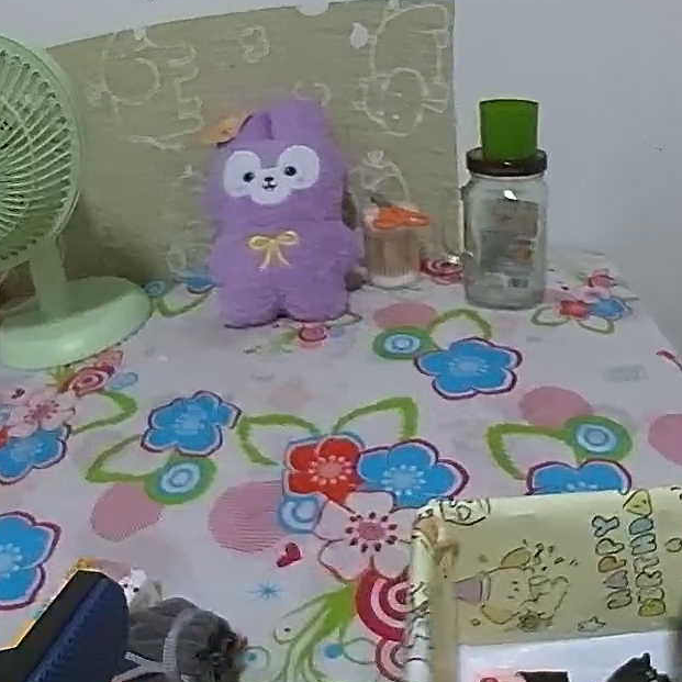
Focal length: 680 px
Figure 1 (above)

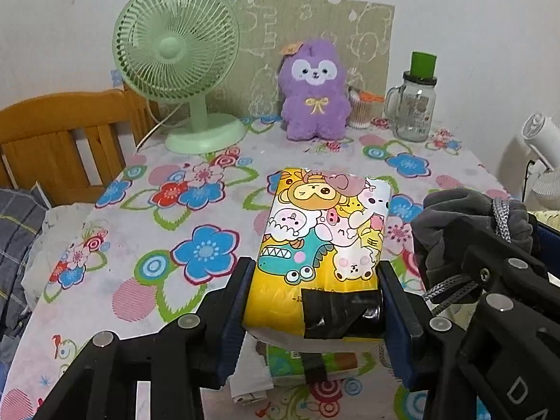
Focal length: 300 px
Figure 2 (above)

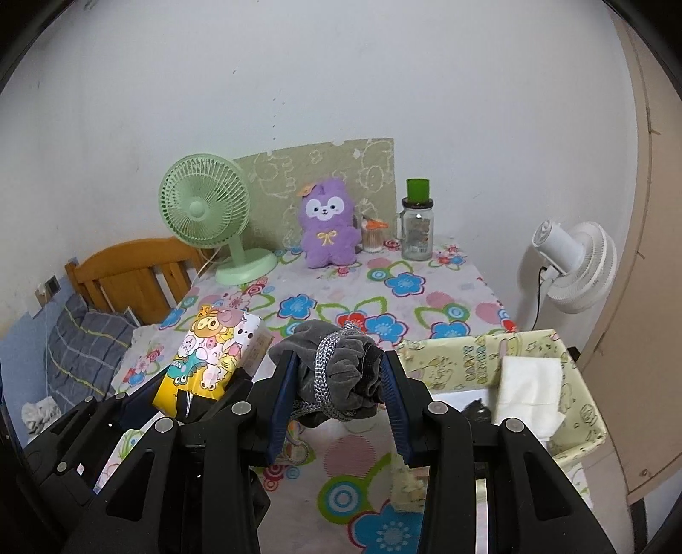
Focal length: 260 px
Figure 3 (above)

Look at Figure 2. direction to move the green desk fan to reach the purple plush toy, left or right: right
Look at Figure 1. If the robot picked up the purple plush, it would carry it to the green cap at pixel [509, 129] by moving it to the right in the frame.
